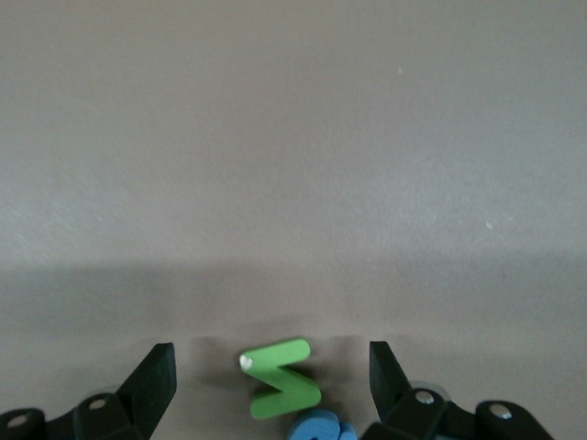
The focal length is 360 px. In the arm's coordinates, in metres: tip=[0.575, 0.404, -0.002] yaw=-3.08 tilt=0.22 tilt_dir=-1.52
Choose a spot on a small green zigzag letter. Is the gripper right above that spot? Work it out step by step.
Small green zigzag letter: at (280, 379)
Where the gripper would land: (272, 350)
Gap right in the image ≈ 0.003 m
Gap up in the image ≈ -0.011 m
Image right, in the arm's axes = (cos(yaw), sin(yaw)) = (cos(-3.08), sin(-3.08)) = (-0.998, -0.062)
Image up, in the arm's axes = (-sin(yaw), cos(yaw)) = (0.062, -0.998)
Move = gap right × image right + gap up × image up = 0.003 × (-0.998, -0.062) + (-0.011) × (0.062, -0.998) = (-0.004, 0.011) m
Target = tip + move = (0.575, 0.404) + (-0.004, 0.011) = (0.571, 0.415) m
Distance to move = √((-0.004)² + 0.011²) = 0.012 m
Lined up (within 0.02 m)? 0.012 < 0.02, so yes
